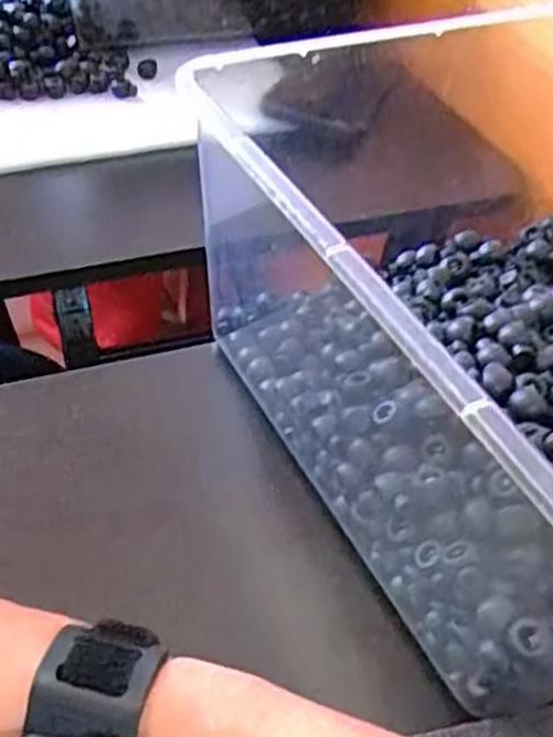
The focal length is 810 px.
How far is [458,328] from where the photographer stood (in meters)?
0.40

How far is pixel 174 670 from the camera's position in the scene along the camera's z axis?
247 mm

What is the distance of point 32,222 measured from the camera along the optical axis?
0.54 meters

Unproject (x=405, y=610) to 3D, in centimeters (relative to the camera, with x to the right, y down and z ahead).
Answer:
(5.3, 10.0, 33.8)

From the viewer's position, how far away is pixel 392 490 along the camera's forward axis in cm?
32.1

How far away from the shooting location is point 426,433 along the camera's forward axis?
34.2cm

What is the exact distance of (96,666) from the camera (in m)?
0.24

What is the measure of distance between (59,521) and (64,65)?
41.8 centimetres

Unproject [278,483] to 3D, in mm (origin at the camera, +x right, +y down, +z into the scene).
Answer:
(1, 56, 392)

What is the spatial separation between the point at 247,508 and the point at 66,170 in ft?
1.06

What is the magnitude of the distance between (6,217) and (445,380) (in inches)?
15.57

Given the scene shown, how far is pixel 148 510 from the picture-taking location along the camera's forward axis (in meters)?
0.37

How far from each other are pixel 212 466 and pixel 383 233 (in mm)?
255

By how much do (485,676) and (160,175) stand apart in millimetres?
412

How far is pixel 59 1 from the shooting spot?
2.172 ft

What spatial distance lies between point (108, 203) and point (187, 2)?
0.23 metres

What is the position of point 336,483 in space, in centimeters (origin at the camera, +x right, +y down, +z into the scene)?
(2.6, 5.2, 36.7)

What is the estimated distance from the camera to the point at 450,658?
1.032 ft
